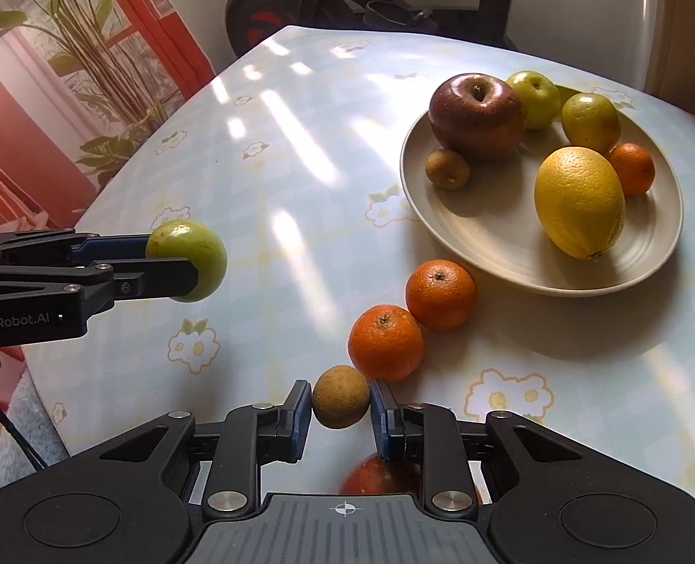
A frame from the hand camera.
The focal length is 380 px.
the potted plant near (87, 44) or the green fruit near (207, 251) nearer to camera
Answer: The green fruit.
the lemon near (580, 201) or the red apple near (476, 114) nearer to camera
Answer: The lemon.
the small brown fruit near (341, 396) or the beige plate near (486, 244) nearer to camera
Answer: The small brown fruit.
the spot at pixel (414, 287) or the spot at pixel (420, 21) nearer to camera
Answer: The spot at pixel (414, 287).
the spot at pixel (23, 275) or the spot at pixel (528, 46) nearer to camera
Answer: The spot at pixel (23, 275).
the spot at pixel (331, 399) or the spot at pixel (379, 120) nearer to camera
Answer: The spot at pixel (331, 399).
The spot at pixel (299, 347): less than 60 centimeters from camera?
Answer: Yes.
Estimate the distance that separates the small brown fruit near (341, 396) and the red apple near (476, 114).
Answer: ~19 centimeters.
